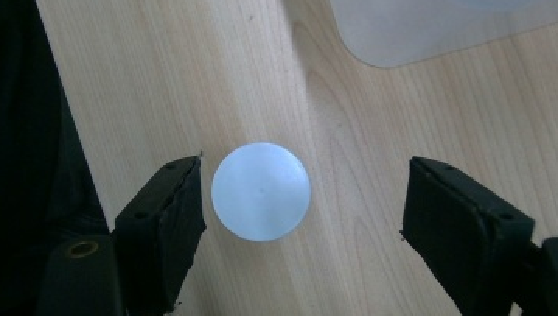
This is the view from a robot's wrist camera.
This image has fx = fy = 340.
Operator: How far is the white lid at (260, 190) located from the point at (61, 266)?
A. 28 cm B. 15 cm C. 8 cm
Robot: C
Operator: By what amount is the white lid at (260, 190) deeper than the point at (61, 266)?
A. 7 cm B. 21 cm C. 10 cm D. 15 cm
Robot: A
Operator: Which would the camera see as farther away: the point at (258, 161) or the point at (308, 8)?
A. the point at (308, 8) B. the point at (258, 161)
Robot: A
